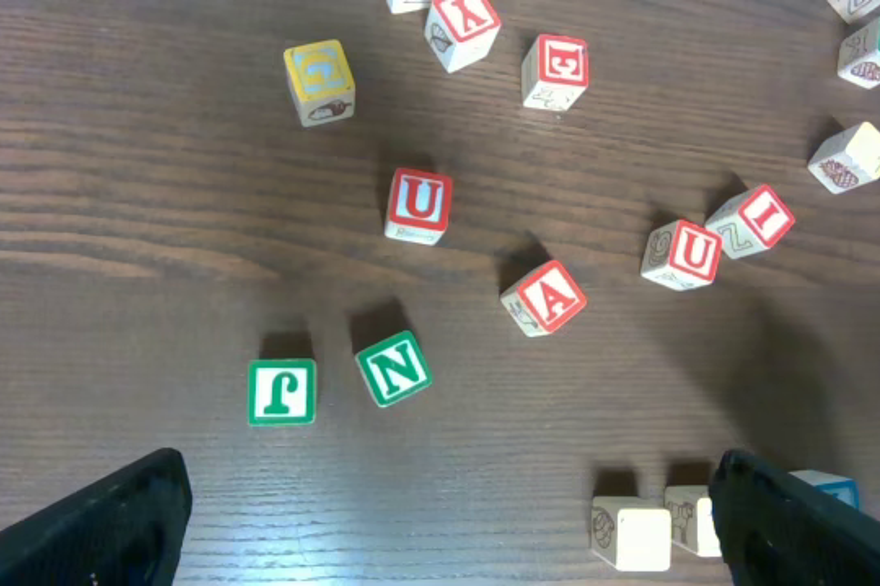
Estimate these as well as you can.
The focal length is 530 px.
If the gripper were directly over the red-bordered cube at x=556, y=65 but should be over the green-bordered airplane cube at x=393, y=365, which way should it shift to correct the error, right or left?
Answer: left
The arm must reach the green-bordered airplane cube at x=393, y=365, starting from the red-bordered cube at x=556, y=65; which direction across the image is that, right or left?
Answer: left
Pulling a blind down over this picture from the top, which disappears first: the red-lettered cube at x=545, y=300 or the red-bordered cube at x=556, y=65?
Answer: the red-bordered cube
